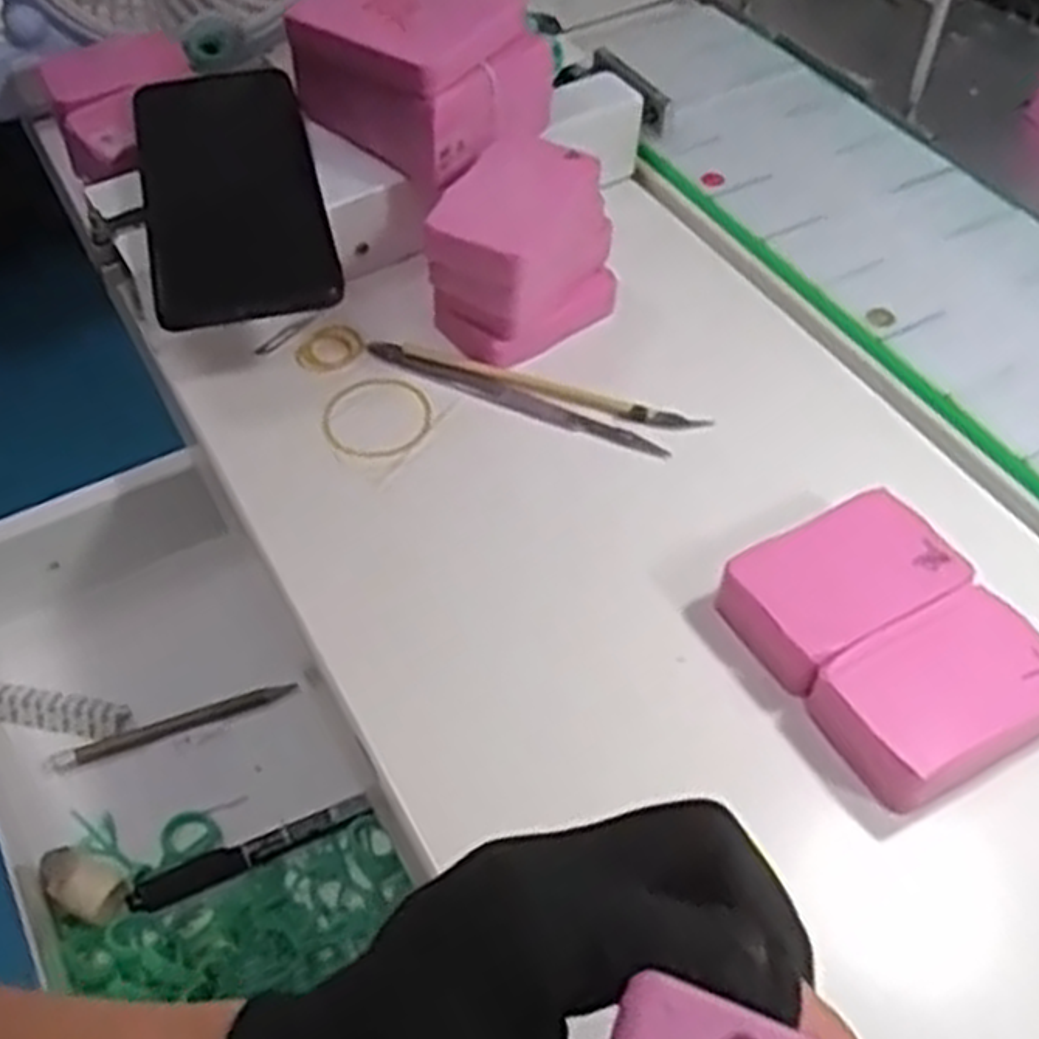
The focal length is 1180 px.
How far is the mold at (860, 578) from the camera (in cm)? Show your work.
Edge pixels: (743, 644), (925, 520)
Physical span ~ 7.5 cm
Span in pixels = sqrt((925 - 743)**2 + (644 - 520)**2) = 220 px
Distance = focal length * physical span / span in pixels = 1180 * 7.5 / 220 = 40.2 cm
